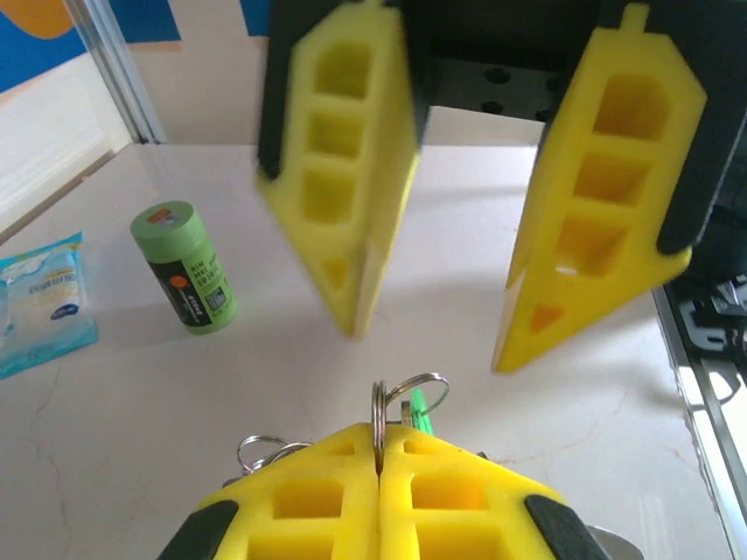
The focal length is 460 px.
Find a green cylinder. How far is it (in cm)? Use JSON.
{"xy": [169, 233], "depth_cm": 33.5}
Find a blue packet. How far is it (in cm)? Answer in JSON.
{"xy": [48, 321], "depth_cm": 42.0}
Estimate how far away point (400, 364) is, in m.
0.357
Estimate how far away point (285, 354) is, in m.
0.376
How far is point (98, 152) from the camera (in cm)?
72.0
